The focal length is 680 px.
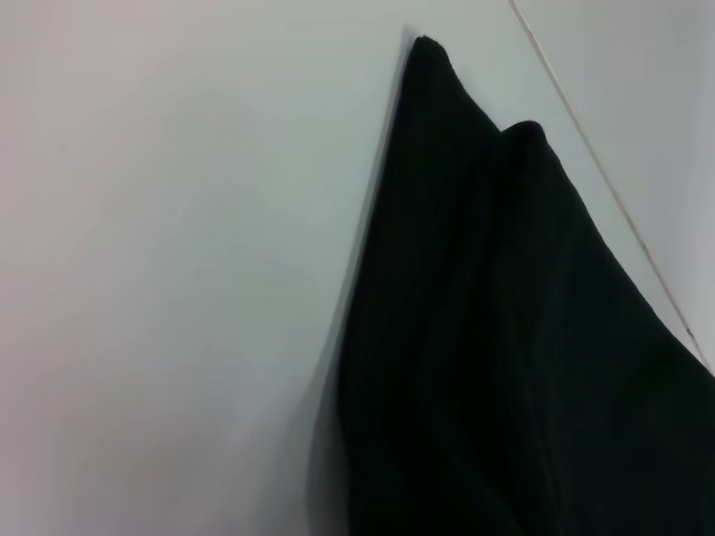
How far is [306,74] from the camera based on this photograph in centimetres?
19.9

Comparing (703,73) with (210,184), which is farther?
(703,73)

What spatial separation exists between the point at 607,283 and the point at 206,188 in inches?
9.00

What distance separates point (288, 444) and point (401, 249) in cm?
7.4

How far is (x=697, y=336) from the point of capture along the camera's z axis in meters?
0.520

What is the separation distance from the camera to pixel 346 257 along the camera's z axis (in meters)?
0.204

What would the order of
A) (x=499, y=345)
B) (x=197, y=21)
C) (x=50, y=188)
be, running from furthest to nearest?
(x=499, y=345) → (x=197, y=21) → (x=50, y=188)

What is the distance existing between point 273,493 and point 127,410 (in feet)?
0.154

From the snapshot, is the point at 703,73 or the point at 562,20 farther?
the point at 703,73

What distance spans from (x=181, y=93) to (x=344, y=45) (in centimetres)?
6.9

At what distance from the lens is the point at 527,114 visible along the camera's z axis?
317mm

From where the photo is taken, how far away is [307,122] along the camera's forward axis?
0.197 m

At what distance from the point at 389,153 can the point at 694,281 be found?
0.399 metres

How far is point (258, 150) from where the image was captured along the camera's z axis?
0.594 ft

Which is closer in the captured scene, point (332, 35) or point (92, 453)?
point (92, 453)

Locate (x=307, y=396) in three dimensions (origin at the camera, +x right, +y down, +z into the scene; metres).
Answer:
(-0.012, 0.034, 0.184)

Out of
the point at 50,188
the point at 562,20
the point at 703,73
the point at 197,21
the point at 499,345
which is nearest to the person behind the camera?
the point at 50,188

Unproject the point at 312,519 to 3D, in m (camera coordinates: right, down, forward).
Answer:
(-0.010, 0.065, 0.180)

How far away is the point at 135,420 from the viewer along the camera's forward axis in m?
0.144

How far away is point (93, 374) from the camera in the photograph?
0.451ft

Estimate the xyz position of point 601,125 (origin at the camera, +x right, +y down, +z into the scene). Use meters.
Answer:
(0.144, -0.084, 0.395)

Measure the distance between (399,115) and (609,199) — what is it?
0.210 meters

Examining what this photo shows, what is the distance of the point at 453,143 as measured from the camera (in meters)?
0.248
